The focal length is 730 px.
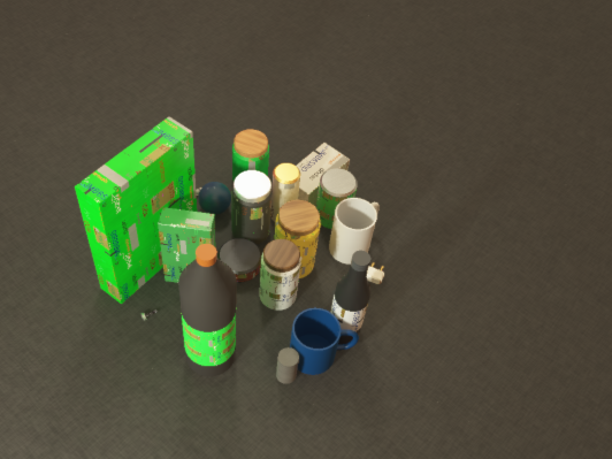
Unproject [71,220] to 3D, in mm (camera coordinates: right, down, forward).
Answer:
(-466, -18, 1452)

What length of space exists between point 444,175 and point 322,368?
0.56 meters

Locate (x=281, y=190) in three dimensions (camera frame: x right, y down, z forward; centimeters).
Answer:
(-4.7, -7.5, 140.2)

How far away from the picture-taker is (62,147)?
1.57 meters

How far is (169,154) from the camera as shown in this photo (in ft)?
3.95

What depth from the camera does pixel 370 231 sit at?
4.534 feet

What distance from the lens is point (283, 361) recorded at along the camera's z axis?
122.7 cm

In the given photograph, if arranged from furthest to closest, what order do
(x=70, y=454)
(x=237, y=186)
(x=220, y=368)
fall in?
(x=237, y=186)
(x=220, y=368)
(x=70, y=454)

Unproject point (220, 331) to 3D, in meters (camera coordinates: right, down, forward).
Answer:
(-0.136, 0.163, 1.158)

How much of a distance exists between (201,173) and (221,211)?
13.8 centimetres

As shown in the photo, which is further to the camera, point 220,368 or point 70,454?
point 220,368

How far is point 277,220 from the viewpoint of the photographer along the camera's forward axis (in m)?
1.32

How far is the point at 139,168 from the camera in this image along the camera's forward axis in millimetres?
1165

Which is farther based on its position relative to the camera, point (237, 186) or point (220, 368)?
point (237, 186)

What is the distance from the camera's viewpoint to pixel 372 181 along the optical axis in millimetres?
1582

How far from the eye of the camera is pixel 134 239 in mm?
1257

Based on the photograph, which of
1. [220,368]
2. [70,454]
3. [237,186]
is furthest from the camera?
[237,186]

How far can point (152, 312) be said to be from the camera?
1329mm

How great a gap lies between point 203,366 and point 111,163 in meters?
0.37

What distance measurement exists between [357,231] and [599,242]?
21.46 inches

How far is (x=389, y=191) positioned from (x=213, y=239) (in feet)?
1.47

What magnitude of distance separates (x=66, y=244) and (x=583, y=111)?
4.048 feet
